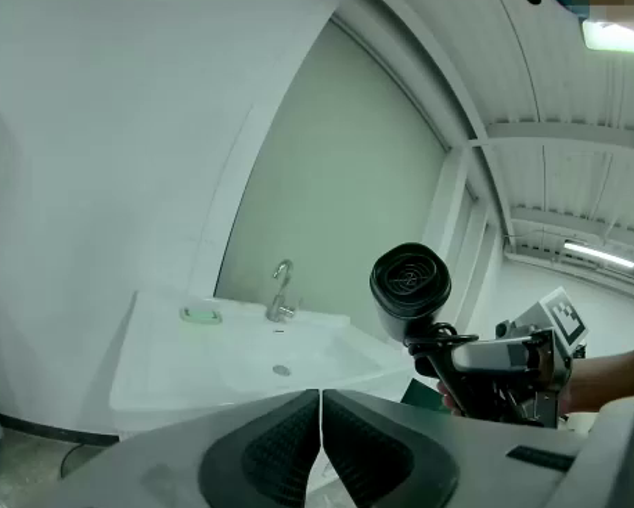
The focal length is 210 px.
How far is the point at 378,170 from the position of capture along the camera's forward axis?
1.331 m

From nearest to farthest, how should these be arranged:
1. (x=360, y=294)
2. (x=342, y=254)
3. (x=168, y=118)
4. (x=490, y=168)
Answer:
(x=168, y=118) → (x=342, y=254) → (x=360, y=294) → (x=490, y=168)

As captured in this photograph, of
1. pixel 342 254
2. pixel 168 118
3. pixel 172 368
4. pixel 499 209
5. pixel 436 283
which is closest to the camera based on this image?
pixel 436 283

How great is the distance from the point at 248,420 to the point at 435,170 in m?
2.222

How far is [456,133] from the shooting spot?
1.660 metres

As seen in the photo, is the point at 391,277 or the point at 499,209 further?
the point at 499,209

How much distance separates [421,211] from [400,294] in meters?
1.803

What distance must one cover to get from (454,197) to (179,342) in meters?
2.210

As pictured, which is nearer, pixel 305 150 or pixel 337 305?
pixel 305 150

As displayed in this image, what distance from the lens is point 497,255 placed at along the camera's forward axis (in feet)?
10.275

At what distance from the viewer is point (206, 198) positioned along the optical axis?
0.658 m

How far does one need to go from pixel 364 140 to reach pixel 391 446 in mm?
1428

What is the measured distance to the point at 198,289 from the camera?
2.208 ft

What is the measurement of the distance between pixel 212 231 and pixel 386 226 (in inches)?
45.75

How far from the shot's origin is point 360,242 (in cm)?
132.3

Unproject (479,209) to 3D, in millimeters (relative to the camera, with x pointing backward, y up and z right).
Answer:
(-2410, 659, 2153)

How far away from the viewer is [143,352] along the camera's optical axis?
1.088 feet

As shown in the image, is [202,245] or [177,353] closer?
[177,353]

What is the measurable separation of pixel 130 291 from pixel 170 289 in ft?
0.449

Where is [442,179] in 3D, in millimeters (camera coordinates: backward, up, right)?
(-1829, 748, 1188)

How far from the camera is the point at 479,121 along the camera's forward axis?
147.7 centimetres

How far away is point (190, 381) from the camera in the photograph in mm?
353

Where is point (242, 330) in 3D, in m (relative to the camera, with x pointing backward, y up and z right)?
(-0.661, -0.258, -0.257)
